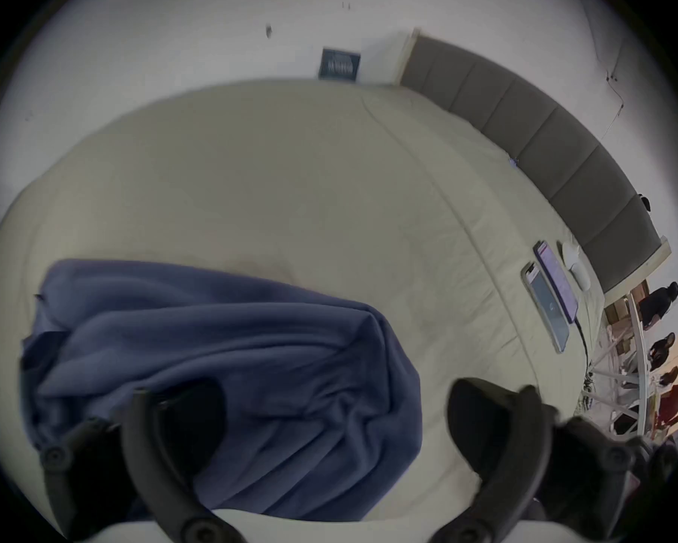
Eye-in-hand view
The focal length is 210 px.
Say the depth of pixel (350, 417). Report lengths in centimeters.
12.0 centimeters

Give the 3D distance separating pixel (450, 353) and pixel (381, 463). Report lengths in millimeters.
153 millimeters

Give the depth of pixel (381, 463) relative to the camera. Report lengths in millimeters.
105 millimeters

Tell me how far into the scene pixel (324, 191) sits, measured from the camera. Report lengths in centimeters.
30.6 centimeters

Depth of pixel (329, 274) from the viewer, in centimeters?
23.3 centimeters

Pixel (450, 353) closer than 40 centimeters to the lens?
yes

